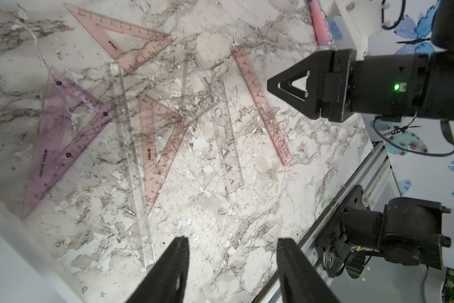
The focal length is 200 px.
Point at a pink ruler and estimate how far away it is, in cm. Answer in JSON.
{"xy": [238, 52], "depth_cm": 33.3}
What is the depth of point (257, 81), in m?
0.35
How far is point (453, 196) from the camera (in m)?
0.50
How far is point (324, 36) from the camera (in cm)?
47.4
